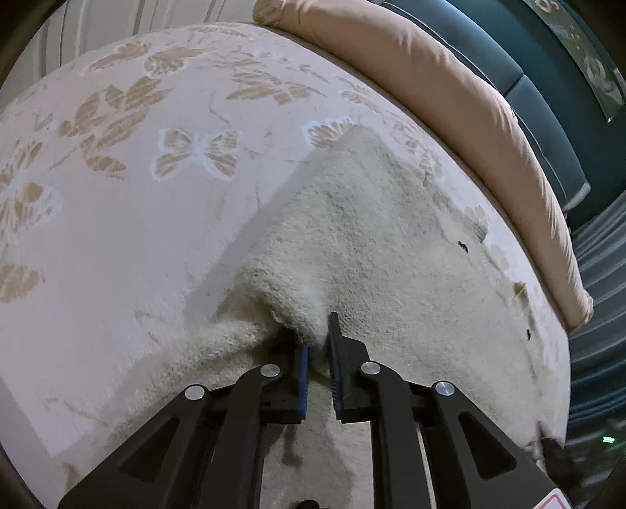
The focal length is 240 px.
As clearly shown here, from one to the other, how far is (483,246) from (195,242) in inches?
12.30

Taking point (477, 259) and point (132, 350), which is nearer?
point (132, 350)

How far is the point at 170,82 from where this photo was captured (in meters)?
0.143

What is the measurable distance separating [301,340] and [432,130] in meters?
0.534

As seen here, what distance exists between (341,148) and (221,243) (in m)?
0.119

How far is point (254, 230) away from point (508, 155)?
581mm

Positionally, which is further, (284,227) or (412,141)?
(412,141)

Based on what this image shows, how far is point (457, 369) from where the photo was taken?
0.473 ft

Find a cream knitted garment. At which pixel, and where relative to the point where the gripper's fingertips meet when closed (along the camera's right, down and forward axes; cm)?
(364, 235), offset (3.2, -5.2, 2.0)

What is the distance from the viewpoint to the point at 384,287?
0.145 m

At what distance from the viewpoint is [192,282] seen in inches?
3.84

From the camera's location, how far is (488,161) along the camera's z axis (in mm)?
410

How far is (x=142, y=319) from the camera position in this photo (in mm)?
81

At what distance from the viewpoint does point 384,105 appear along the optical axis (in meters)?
0.336

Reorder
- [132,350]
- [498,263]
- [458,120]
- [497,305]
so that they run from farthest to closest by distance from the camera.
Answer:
1. [458,120]
2. [498,263]
3. [497,305]
4. [132,350]

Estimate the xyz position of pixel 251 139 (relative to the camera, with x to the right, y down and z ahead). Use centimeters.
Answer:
(-4.5, -8.8, 15.3)

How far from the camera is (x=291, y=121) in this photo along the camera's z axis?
184 millimetres

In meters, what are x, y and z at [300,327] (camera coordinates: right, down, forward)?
(-0.006, 0.026, 0.096)

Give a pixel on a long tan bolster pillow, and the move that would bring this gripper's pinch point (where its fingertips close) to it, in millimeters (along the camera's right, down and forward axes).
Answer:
(450, 98), offset (288, -382, 232)

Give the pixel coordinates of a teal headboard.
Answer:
(548,78)
